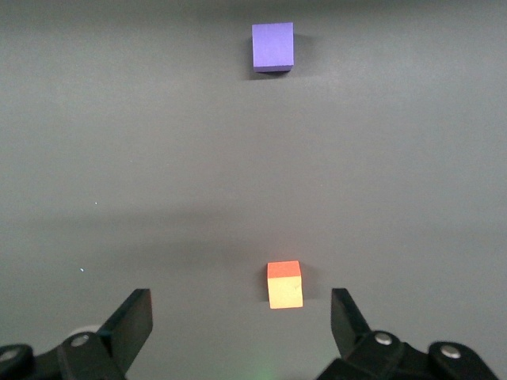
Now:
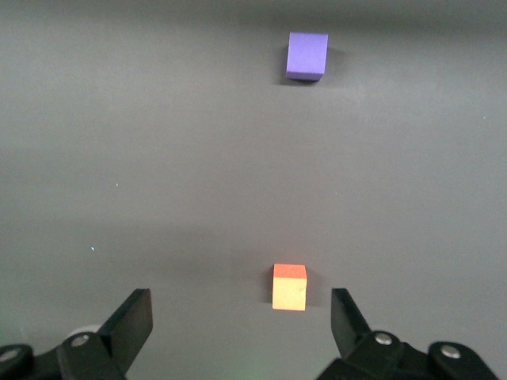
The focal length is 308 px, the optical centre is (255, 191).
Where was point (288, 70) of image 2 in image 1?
[255, 65]
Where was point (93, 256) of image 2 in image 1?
[84, 276]
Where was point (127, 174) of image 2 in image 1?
[104, 191]
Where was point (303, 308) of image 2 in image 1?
[300, 304]
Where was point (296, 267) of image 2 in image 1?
[290, 264]
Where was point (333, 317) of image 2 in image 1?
on the gripper
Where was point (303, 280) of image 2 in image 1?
[298, 277]
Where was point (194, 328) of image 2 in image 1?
[196, 334]
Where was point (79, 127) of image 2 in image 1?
[47, 149]
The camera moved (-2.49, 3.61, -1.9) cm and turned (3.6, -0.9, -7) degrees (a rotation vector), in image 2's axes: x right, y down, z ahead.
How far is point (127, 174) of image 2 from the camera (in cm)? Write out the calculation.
In image 1: (104, 191)
Lens distortion: small
With the camera's turn undone = (104, 191) rotated by (-3.6, 0.9, 7) degrees = (110, 192)
Disparity in y = 192 - 174 = 18 px
Pixels from centre = 192 - 191 = 1 px
Depth = (focal length * move down - pixels from centre * move ahead) / disparity = (308 * 3.61 - 1 * (-1.9)) / 18 = (1111.88 - (-1.9)) / 18 = 1113.78 / 18 = 61.9 cm
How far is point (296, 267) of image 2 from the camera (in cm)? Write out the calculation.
In image 1: (290, 264)
Lens distortion: small
With the camera's turn undone = (290, 264) rotated by (-3.6, 0.9, 7) degrees = (285, 289)
Disparity in y = 289 - 267 = 22 px
Pixels from centre = 289 - 191 = 98 px
Depth = (focal length * move down - pixels from centre * move ahead) / disparity = (308 * 3.61 - 98 * (-1.9)) / 22 = (1111.88 - (-186.2)) / 22 = 1298.08 / 22 = 59.0 cm
